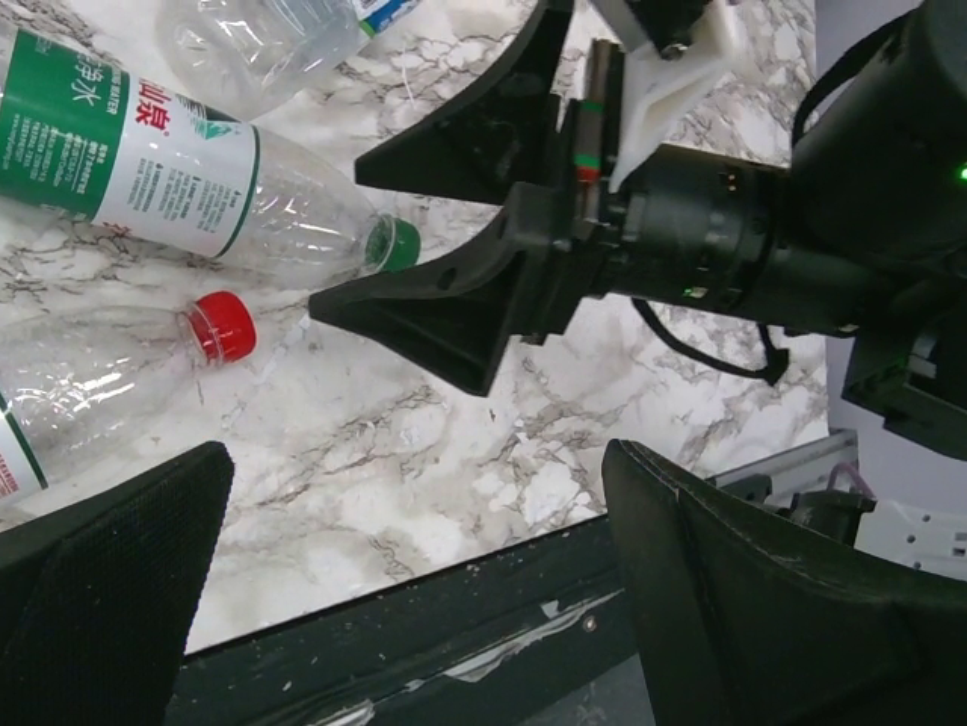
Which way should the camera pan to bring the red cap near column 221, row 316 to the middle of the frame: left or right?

left

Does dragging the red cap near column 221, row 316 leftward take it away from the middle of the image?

yes

